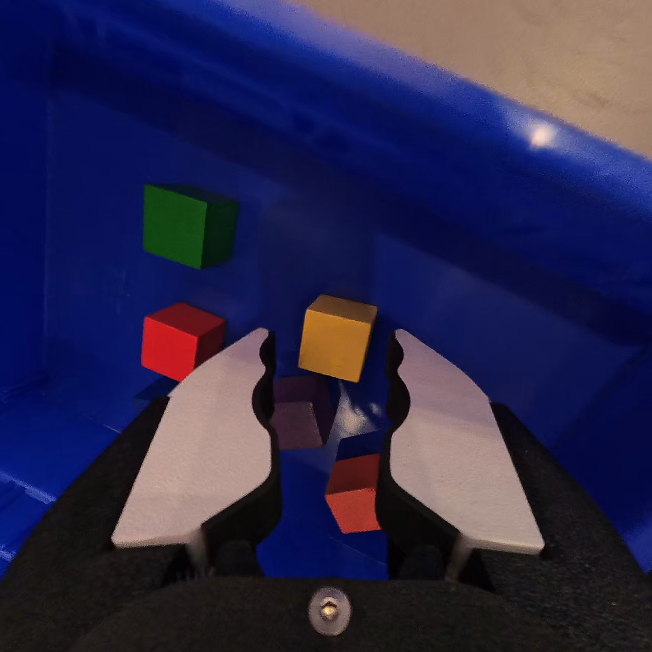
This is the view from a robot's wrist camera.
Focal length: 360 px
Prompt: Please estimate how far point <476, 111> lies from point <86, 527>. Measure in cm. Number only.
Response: 8.6

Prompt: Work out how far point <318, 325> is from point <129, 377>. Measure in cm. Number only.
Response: 13.0

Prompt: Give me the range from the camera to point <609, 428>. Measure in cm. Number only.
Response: 13.5

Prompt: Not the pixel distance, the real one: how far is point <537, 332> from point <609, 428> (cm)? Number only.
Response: 4.5

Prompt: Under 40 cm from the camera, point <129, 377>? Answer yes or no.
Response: yes

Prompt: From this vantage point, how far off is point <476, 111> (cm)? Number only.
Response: 4.6

